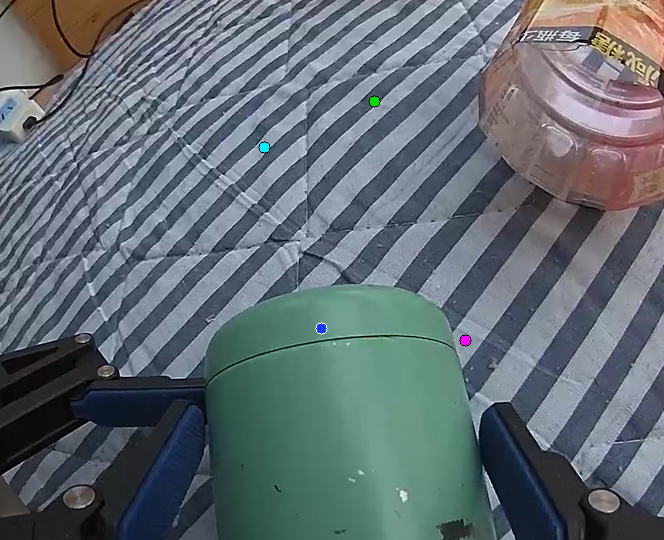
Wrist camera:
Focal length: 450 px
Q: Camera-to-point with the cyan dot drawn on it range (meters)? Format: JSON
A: {"value_m": 0.238}
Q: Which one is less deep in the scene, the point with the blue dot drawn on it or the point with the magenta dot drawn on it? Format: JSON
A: {"value": "point with the blue dot drawn on it"}
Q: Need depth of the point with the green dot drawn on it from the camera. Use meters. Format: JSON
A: {"value_m": 0.228}
